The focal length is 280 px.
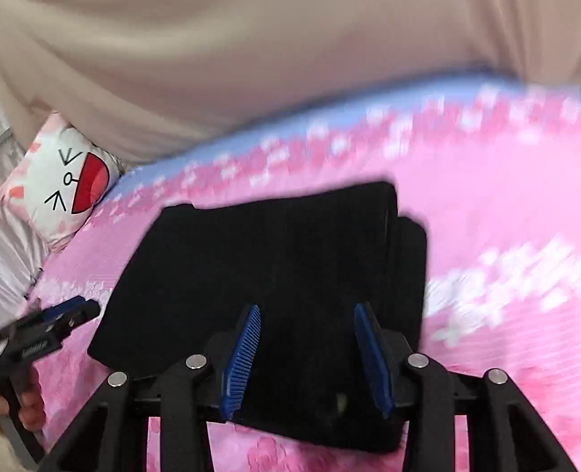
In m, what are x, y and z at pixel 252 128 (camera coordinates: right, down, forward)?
(-0.077, -0.214, 0.528)

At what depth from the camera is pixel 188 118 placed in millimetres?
525

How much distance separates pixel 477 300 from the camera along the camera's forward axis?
152 millimetres

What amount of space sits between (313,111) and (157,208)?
0.33 m

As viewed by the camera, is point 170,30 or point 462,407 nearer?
point 462,407

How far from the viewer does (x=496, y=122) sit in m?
0.26

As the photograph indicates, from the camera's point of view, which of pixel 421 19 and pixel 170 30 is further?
pixel 170 30

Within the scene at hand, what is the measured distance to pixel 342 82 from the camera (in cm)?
41.0

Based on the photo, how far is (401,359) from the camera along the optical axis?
77 mm

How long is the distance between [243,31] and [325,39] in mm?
117

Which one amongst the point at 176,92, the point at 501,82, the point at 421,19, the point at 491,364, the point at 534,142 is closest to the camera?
the point at 491,364

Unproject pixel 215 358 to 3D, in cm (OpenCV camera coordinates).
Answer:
(-2.5, 4.0, 8.3)

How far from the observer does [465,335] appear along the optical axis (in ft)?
0.46

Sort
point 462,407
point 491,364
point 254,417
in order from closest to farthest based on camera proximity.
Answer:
point 462,407
point 491,364
point 254,417

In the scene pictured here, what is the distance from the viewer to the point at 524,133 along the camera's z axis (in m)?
0.23

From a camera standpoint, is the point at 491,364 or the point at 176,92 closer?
the point at 491,364

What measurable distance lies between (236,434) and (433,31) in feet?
1.67

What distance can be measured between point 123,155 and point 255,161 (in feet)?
1.72

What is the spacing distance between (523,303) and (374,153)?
0.23 m

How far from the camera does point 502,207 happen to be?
0.19 meters

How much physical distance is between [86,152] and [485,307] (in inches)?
37.58

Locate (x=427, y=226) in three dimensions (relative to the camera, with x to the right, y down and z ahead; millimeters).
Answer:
(112, -8, 210)

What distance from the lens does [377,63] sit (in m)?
0.36
